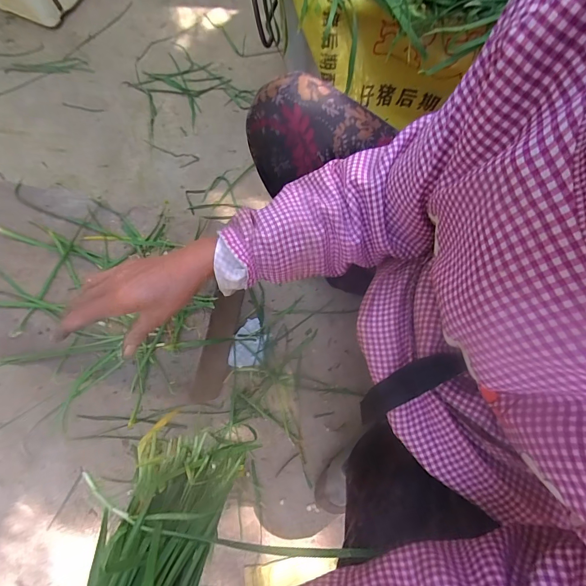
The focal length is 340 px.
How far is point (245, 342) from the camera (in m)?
0.72
